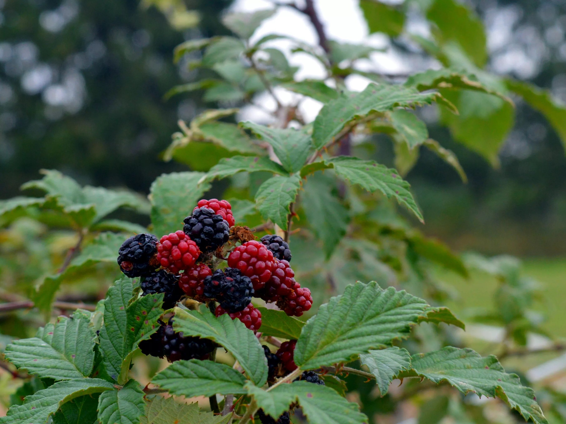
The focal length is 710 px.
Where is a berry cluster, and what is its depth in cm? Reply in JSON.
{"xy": [214, 283], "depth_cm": 27.9}
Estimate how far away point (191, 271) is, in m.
0.289
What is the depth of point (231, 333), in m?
0.267
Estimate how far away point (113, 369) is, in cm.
28.5
